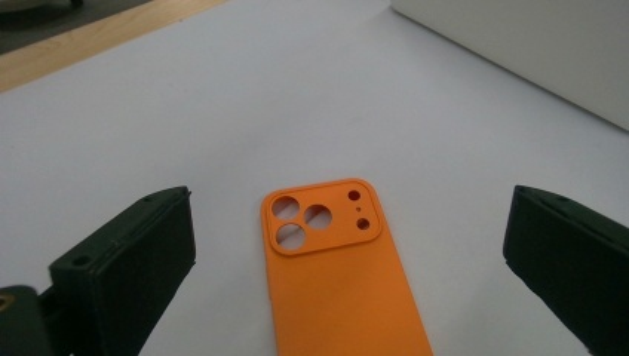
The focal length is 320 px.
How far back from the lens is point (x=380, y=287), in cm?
Approx. 17.5cm

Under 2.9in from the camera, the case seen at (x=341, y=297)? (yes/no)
No

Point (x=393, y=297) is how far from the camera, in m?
Approx. 0.172m

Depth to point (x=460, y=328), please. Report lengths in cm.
Approx. 17.3cm

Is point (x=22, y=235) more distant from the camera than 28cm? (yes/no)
No

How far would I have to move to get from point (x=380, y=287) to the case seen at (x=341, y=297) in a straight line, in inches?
Approx. 0.9in

